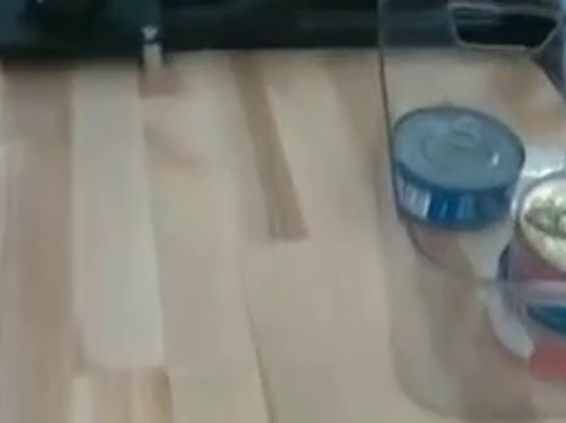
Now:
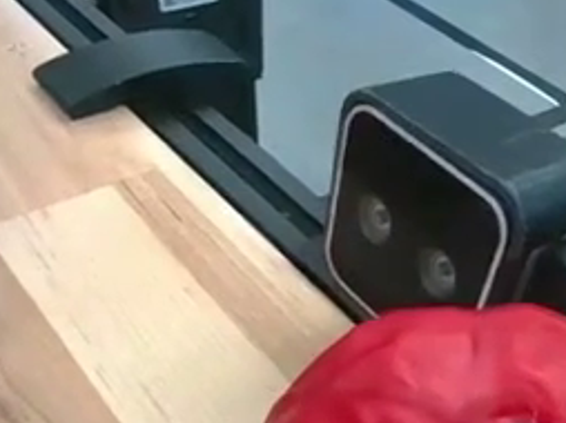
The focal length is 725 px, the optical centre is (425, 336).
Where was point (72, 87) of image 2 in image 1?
out of view
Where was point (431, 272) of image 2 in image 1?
out of view
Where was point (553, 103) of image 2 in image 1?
out of view
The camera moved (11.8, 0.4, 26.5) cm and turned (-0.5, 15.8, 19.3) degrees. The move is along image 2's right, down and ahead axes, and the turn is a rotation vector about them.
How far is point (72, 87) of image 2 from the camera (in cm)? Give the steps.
In image 1: out of view, so can't triangulate
Depth ≈ 21.1 cm
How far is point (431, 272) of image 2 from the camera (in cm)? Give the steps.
In image 1: out of view, so can't triangulate
Depth ≈ 13.4 cm
